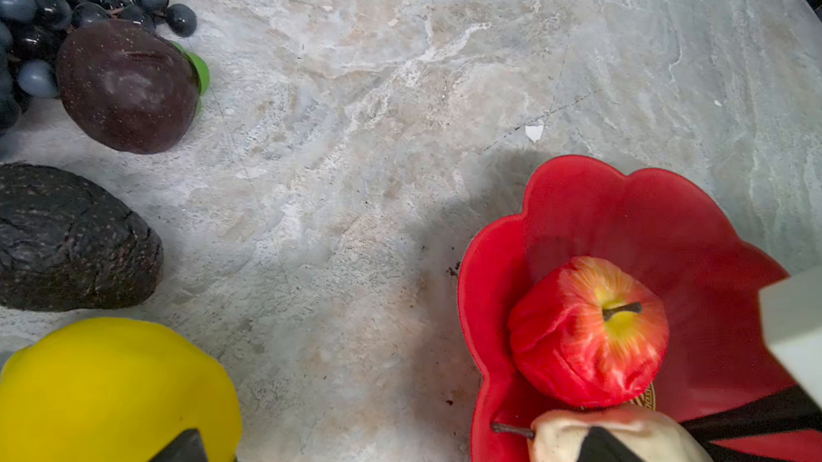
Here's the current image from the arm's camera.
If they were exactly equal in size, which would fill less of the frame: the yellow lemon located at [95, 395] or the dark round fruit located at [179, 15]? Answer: the dark round fruit
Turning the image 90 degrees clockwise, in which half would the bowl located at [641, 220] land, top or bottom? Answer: bottom
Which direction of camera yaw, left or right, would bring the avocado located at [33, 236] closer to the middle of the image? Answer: left
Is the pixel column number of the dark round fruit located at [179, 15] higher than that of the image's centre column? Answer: no
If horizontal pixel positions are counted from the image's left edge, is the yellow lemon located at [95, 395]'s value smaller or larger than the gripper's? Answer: smaller
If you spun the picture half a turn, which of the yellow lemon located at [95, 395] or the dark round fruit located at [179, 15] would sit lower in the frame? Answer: the dark round fruit
